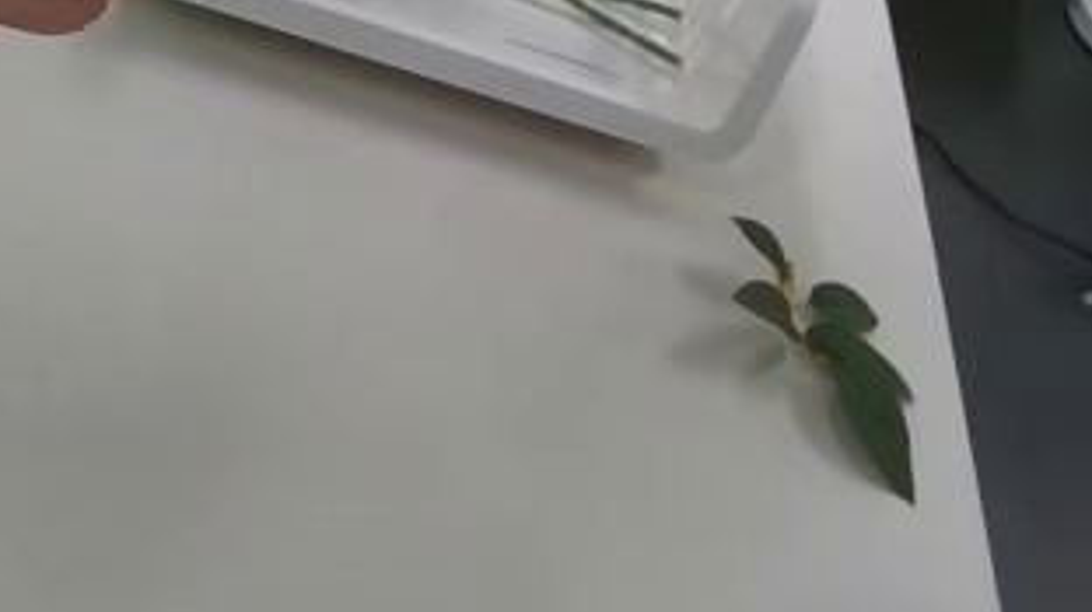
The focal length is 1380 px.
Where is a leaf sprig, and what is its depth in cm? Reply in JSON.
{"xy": [834, 326], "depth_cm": 68.4}
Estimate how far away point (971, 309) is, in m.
2.081
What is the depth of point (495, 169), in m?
0.701
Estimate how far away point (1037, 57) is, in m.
2.716
